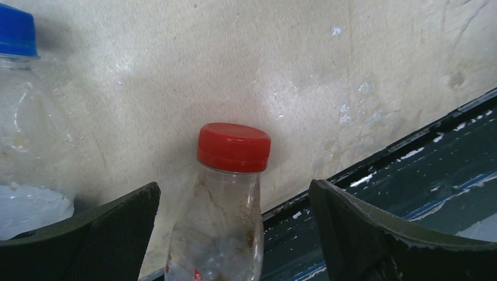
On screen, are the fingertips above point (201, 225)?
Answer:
yes
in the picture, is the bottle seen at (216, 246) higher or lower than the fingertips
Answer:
lower
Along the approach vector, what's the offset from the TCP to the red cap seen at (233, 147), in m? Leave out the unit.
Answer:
0.007
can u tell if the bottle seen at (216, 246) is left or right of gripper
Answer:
left
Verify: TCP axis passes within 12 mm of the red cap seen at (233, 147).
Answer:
no
